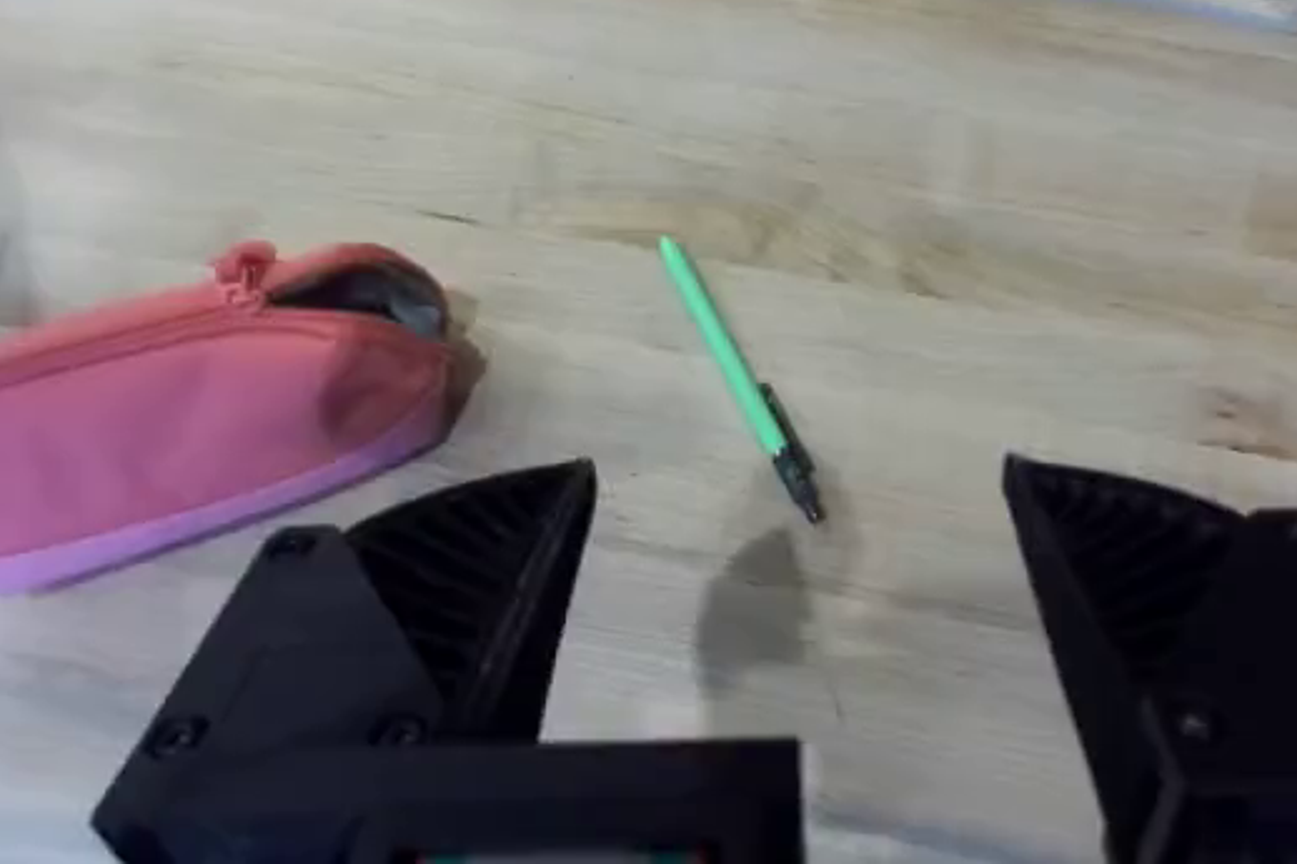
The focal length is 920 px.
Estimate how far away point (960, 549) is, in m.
0.383
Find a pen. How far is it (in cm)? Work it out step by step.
Location: (737, 374)
Edge pixels: (661, 237), (822, 516)
Apparent span = √((822 - 661)² + (516 - 237)²) = 322 px
Physical span ≈ 14.6 cm
Depth = focal length · physical span / apparent span = 920 · 14.6 / 322 = 41.7 cm
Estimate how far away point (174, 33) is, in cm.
46.5
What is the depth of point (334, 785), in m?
0.097
